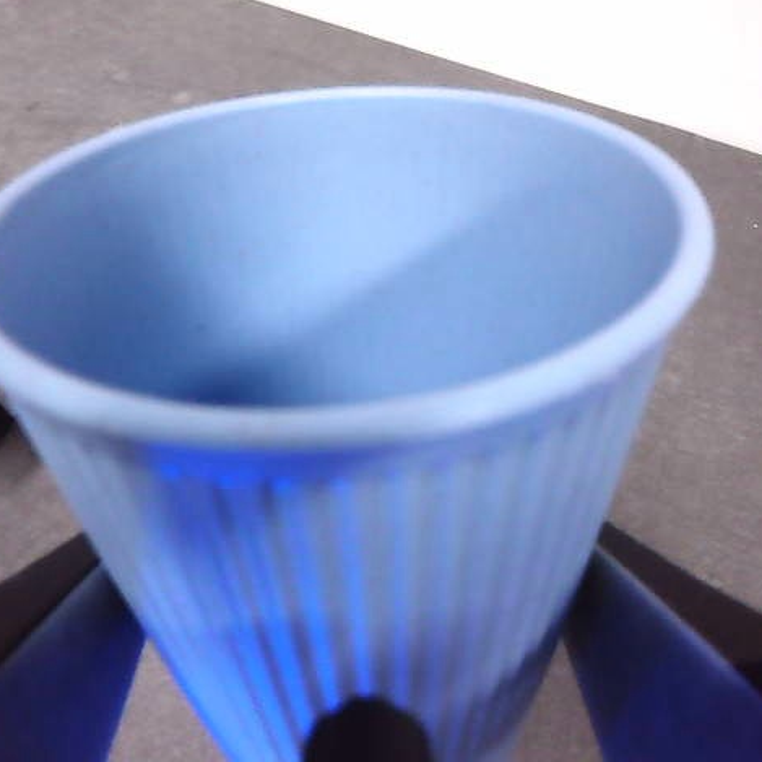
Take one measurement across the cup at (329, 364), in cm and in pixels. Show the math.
Physical span ~ 8.2 cm
Opposite edges: (329, 90), (329, 707)
Apparent span = 707 - 90 = 617 px
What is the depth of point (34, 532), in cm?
36.9
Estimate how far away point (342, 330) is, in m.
0.126
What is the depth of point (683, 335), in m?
0.501
